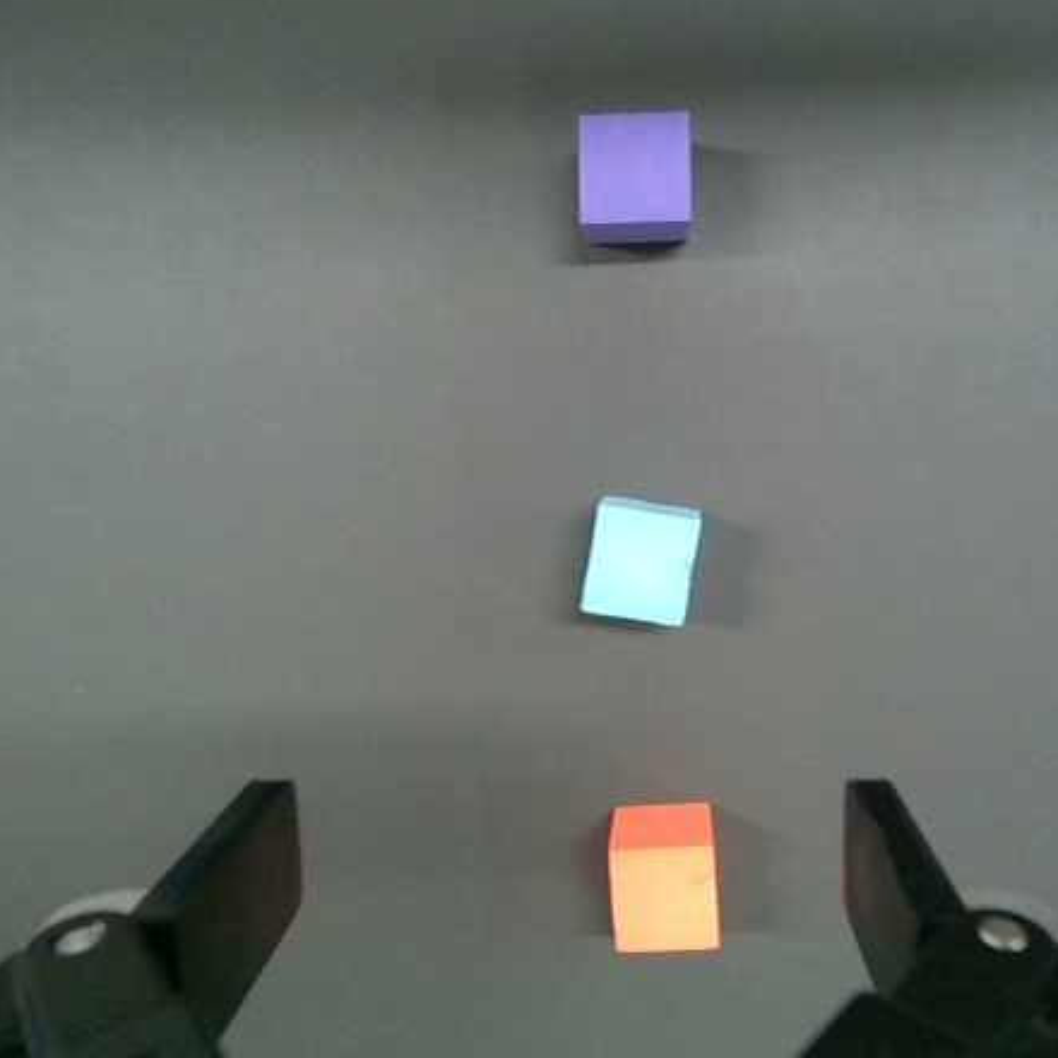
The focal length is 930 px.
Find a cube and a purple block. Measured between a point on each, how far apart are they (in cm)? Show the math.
Cube: pixel (643, 542), depth ≈ 54.9 cm
Purple block: pixel (633, 155), depth ≈ 51.2 cm
Offset in the image plane ≈ 21.6 cm
Depth offset = 54.9 - 51.2 = 3.7 cm
Total distance = sqrt(offset in the image plane^2 + depth offset^2) = sqrt(21.6^2 + 3.7^2) = 21.9 cm
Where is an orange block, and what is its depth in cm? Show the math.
Location: (664, 895)
Edges: (658, 806), (667, 950)
Size in the image = sqrt((667 - 658)^2 + (950 - 806)^2) = 144 px
True size ≈ 8.1 cm
Depth = focal length * true size / size in the image = 930 * 8.1 / 144 = 52.3 cm
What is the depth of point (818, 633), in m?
0.582
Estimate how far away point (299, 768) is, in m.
0.607
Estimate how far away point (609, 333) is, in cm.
57.6
